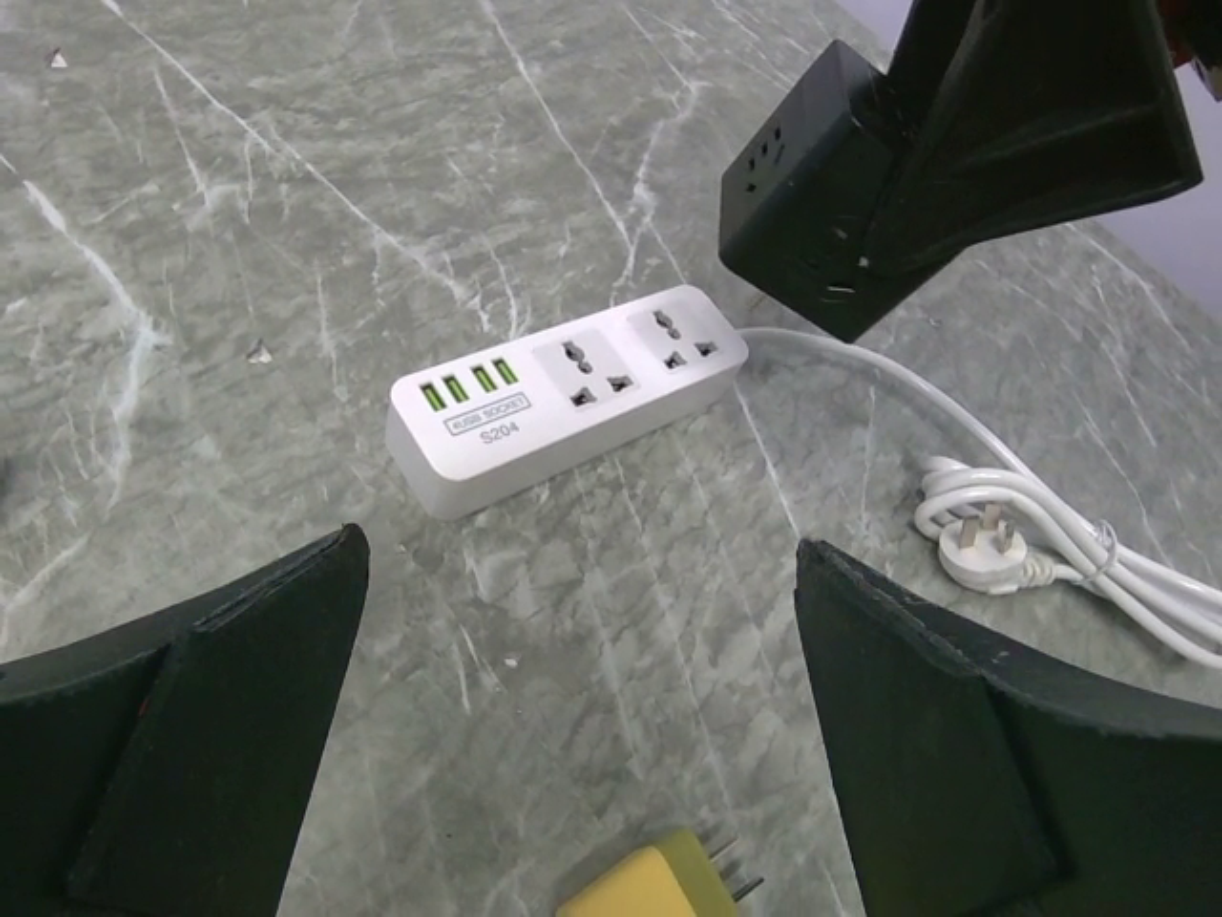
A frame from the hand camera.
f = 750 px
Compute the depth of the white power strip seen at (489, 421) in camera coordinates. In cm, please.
~27.7 cm.
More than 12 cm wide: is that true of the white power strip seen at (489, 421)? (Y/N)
N.
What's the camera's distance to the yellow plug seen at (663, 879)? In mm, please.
~215 mm.
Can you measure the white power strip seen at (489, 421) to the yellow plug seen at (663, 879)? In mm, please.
~161 mm.
